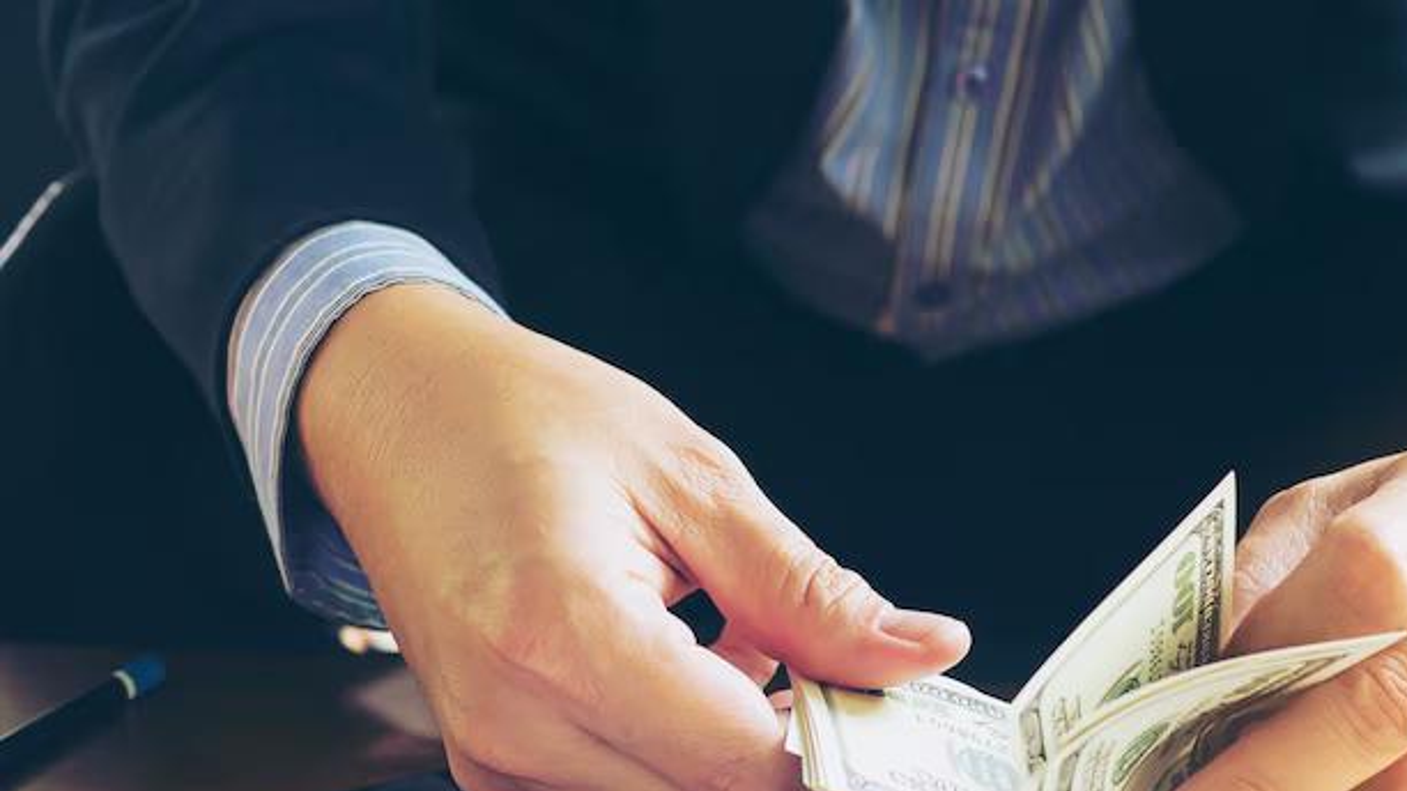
(1) Would you mind estimating how wide the striped shirt cuff at (279, 373) is?
Solution: 9 cm
